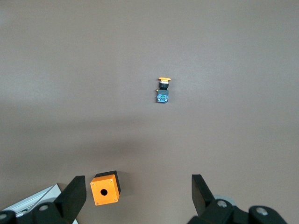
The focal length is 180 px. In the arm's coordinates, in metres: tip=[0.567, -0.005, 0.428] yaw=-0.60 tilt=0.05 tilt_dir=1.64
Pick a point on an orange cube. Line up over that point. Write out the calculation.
Orange cube: pixel (104, 188)
Where the gripper would land: (150, 120)
Offset right in the picture: about -0.143 m
Offset up in the picture: about -0.201 m
Picture right, in the arm's axes = (cos(yaw), sin(yaw)) = (cos(-0.60), sin(-0.60)) = (0.825, -0.565)
Picture up, in the arm's axes = (-sin(yaw), cos(yaw)) = (0.565, 0.825)
Move = offset right * picture right + offset up * picture up = -0.143 * (0.825, -0.565) + (-0.201) * (0.565, 0.825) = (-0.232, -0.085) m
New position = tip + move = (0.567, -0.005) + (-0.232, -0.085) = (0.335, -0.090) m
Distance to move = sqrt((-0.232)^2 + (-0.085)^2) = 0.247 m
Lined up before the move (within 0.02 m)? 0.247 >= 0.02, so no
